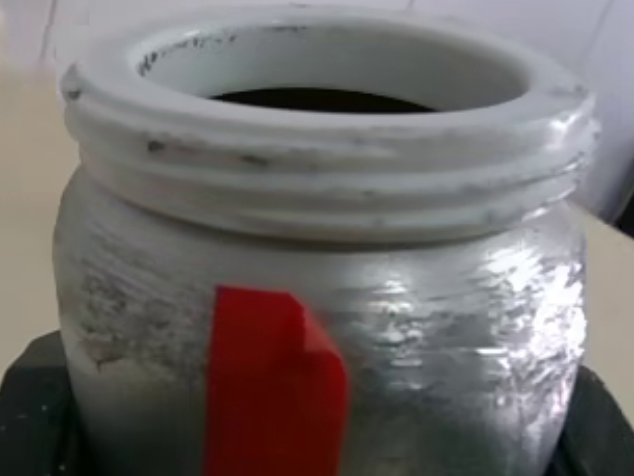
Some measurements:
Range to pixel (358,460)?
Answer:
Its depth is about 6.0 cm.
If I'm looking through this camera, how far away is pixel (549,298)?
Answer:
Maybe 6.5 cm.
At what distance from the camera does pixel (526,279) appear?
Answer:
Close to 6.4 cm.
